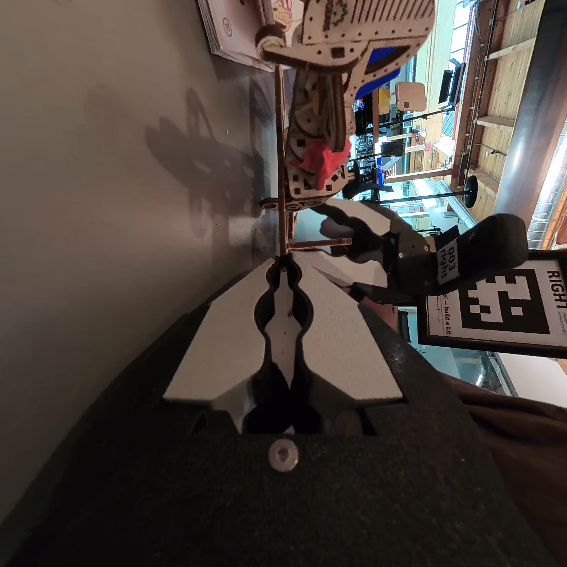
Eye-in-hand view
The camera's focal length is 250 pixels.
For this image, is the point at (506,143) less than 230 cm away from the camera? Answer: no
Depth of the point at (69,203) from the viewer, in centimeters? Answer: about 6 cm
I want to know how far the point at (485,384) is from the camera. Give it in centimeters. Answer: about 366 cm
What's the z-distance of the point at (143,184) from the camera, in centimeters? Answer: about 8 cm
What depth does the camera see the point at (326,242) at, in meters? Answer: about 0.19 m
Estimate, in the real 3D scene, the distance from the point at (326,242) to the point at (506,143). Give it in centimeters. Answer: about 647 cm
